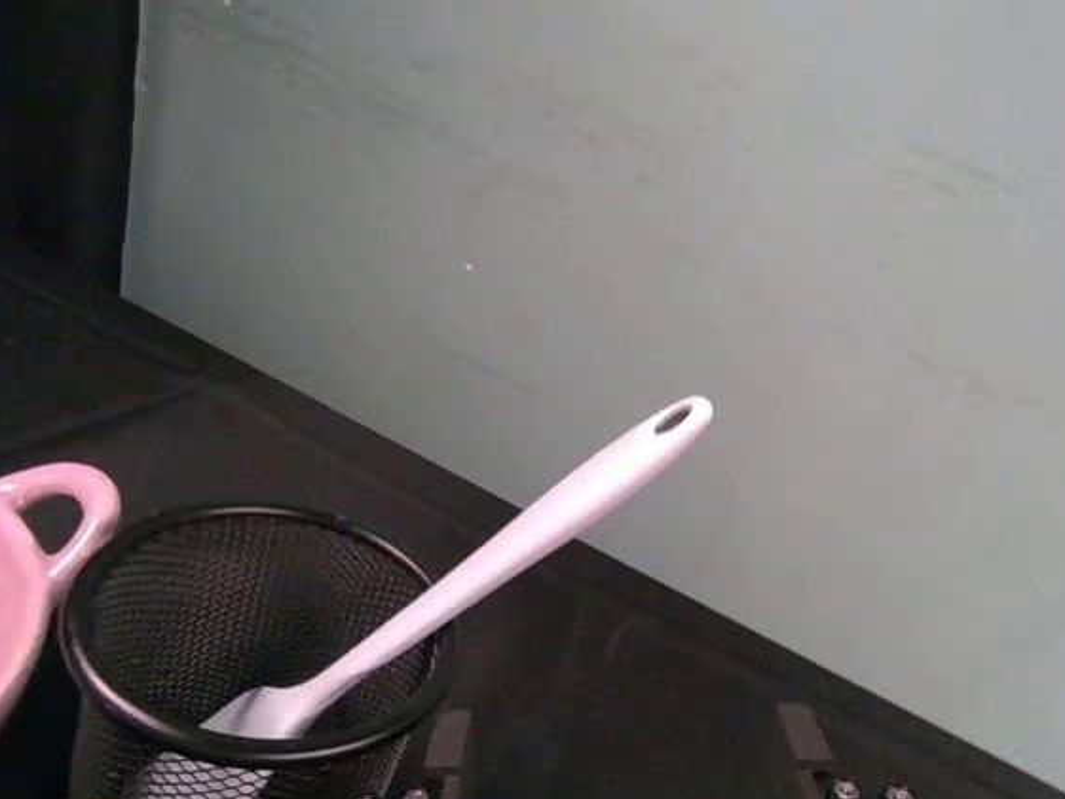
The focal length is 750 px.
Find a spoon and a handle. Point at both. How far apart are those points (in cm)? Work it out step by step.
Spoon: at (272, 712), depth ≈ 20.1 cm
Handle: at (642, 454), depth ≈ 18.8 cm
Gap across the image ≈ 12.1 cm
Depth gap = 20.1 - 18.8 = 1.3 cm
Distance = √(gap across the image² + depth gap²) = √(12.1² + 1.3²) = 12.2 cm
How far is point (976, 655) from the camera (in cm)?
72.7
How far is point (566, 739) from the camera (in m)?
0.320
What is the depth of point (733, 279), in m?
0.676
